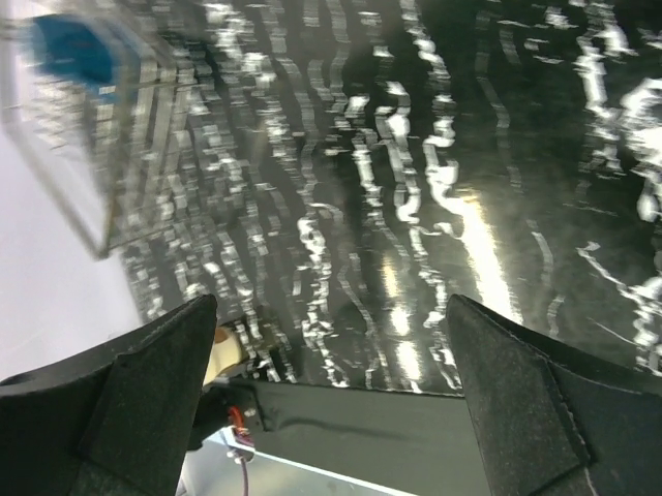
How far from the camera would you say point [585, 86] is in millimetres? 259
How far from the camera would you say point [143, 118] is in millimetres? 600
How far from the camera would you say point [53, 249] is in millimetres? 782
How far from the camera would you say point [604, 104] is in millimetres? 255
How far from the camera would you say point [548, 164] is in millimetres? 283
